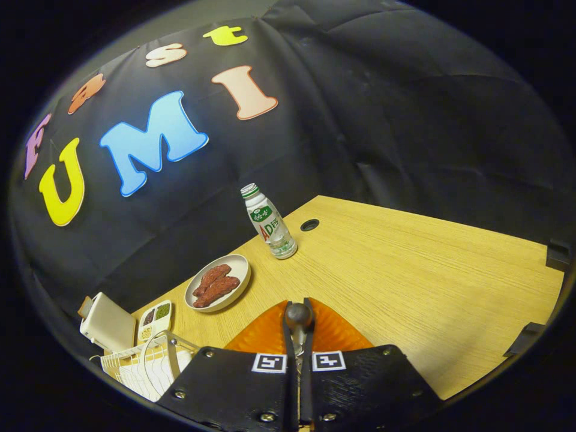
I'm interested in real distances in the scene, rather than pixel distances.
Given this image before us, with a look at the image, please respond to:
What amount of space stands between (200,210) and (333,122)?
66.5 centimetres

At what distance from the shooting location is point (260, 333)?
0.089m

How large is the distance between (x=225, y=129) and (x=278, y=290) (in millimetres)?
592

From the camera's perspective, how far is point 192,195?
23.25 inches

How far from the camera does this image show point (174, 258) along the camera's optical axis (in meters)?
0.584

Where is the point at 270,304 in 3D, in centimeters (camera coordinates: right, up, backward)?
(-3.3, -17.8, -31.4)

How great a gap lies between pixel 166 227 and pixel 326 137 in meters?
0.723

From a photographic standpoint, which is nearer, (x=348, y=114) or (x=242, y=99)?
(x=242, y=99)

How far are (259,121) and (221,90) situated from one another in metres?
0.219

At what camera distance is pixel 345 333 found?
85mm

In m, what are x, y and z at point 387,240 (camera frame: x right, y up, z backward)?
(0.184, -0.052, -0.331)

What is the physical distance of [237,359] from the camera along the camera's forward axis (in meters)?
0.059

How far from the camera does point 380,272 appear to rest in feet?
0.884

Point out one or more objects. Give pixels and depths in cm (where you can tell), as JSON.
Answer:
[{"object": "grey metal spoon", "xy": [298, 316]}, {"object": "orange ribbed plate", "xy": [330, 330], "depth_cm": 9.0}]

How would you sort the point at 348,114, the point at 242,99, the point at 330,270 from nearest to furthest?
1. the point at 330,270
2. the point at 242,99
3. the point at 348,114

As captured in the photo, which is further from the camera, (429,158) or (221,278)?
(429,158)

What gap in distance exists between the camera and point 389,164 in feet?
2.278

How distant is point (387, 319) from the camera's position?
0.610 ft
